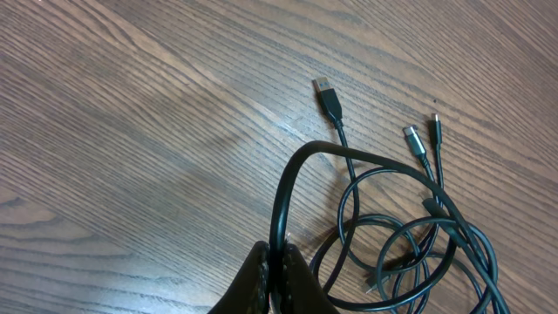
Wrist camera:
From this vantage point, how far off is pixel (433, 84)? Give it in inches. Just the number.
11.0

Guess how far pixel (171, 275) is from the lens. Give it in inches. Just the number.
9.5

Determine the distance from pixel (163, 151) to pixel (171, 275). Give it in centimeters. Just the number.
10.6

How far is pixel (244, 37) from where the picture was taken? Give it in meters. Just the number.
0.243

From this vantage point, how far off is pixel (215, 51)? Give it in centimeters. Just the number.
23.9

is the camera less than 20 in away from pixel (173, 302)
Yes

